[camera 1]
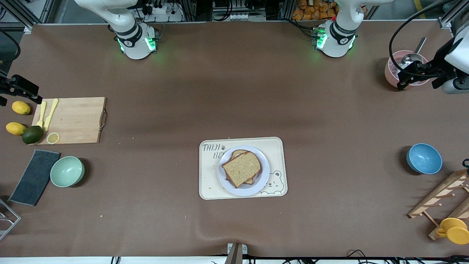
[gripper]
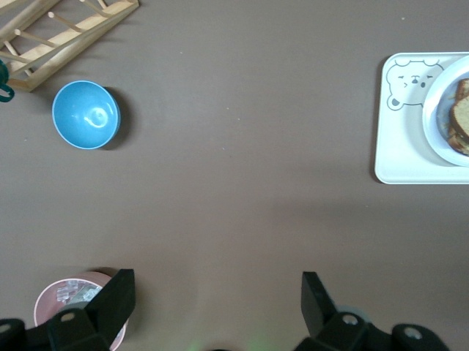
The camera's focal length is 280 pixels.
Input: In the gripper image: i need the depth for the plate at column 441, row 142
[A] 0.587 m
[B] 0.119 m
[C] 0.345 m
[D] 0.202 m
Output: A
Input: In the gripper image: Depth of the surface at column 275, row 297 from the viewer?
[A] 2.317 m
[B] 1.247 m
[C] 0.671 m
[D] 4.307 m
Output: C
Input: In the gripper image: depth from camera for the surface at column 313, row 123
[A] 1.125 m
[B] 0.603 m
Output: B
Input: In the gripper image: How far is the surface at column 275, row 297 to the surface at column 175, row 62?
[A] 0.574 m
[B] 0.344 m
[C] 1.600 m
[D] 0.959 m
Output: A
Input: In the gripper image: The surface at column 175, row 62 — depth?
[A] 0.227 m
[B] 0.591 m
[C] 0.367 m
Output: B
